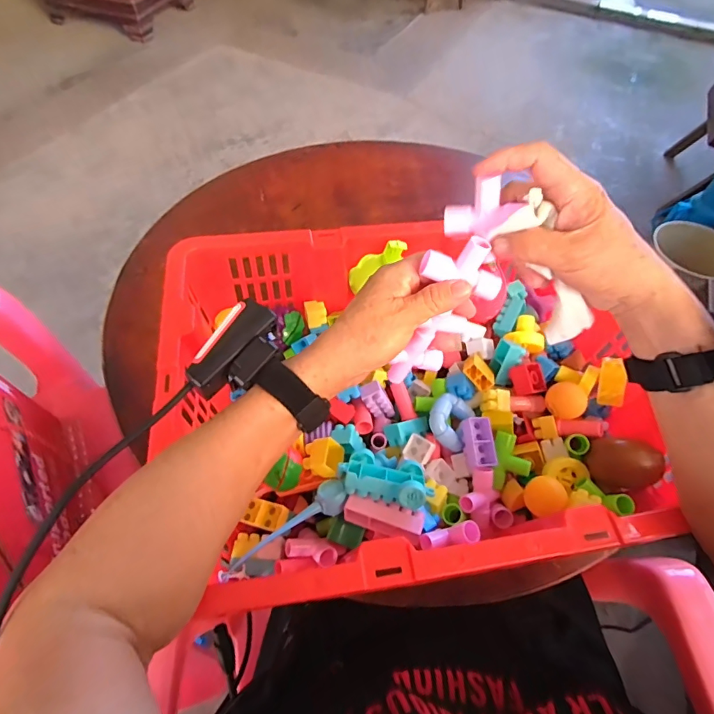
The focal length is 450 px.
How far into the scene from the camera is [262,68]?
2.054 m

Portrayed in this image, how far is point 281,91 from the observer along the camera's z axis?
1.910m

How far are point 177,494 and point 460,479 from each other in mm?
289

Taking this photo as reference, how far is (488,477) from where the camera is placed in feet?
1.410

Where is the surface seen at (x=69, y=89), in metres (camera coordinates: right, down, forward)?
(-1.094, -1.021, 1.703)

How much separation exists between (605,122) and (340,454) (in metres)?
2.036

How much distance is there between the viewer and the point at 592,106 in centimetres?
188.2

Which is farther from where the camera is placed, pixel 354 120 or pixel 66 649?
pixel 354 120

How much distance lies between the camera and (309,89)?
192.4cm

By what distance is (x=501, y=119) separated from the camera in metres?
1.924

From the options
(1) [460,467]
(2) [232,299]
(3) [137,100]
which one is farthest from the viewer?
(3) [137,100]

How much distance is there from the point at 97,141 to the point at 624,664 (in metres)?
2.107

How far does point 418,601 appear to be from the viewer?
0.433 meters

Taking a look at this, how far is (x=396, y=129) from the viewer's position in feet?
5.764

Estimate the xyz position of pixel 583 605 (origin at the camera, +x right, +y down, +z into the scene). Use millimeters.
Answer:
(241, 265, 475)

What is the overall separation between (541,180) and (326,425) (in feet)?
0.954

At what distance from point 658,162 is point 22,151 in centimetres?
236.9

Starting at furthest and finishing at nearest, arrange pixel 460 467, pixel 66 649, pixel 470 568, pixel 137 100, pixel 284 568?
pixel 137 100 > pixel 460 467 > pixel 284 568 > pixel 470 568 > pixel 66 649

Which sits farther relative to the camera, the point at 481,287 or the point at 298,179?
the point at 298,179

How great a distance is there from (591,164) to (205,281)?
172.9cm

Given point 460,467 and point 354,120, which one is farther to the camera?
point 354,120

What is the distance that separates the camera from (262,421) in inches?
11.24

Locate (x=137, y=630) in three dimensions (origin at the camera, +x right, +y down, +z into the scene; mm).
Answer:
(-117, 146, 238)
